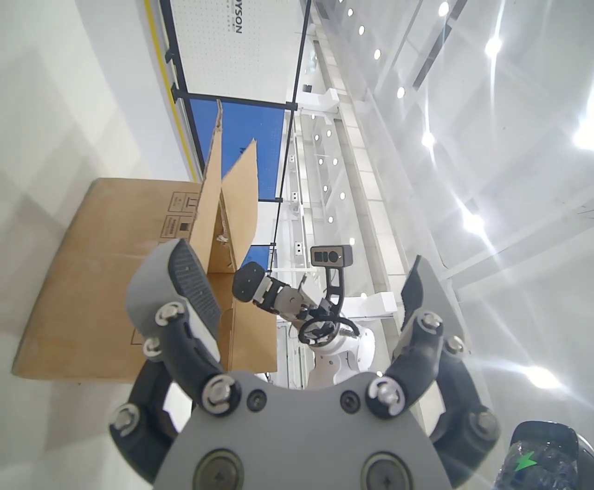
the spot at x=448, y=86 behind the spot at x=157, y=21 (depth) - 8.3 feet.
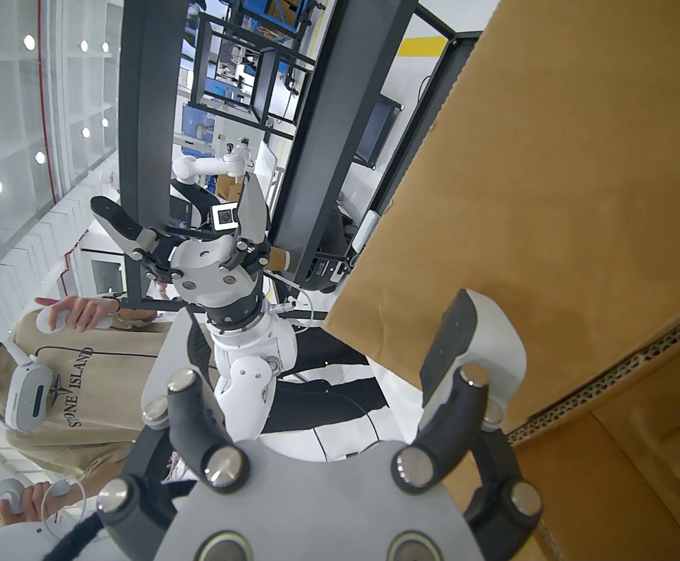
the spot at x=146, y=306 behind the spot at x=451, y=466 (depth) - 1.5 feet.
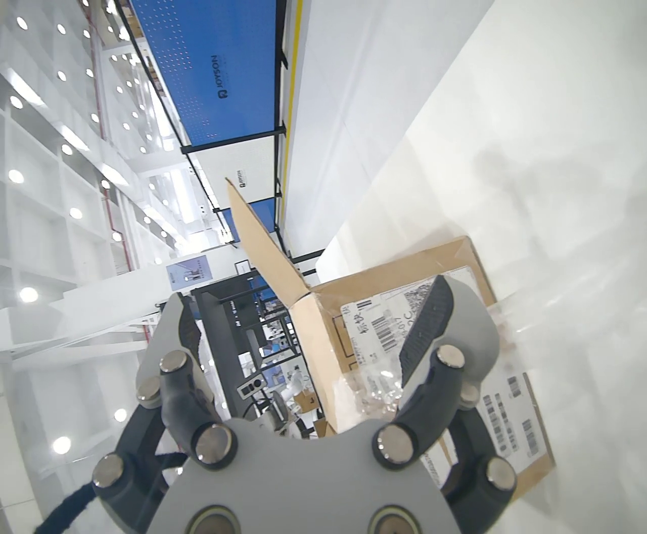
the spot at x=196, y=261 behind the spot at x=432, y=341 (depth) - 12.5 feet.
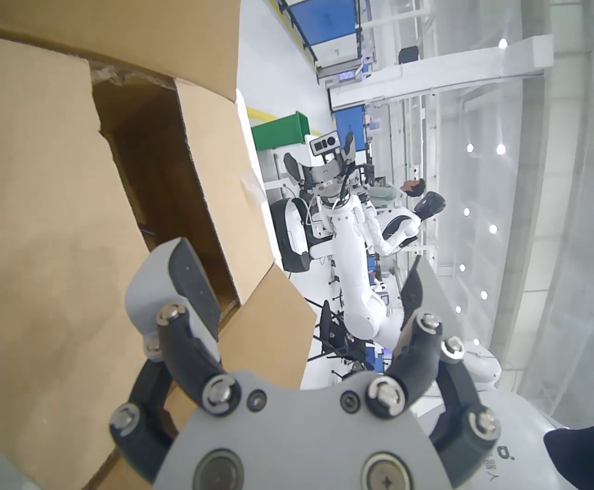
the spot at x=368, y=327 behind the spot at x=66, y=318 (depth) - 1.6 feet.
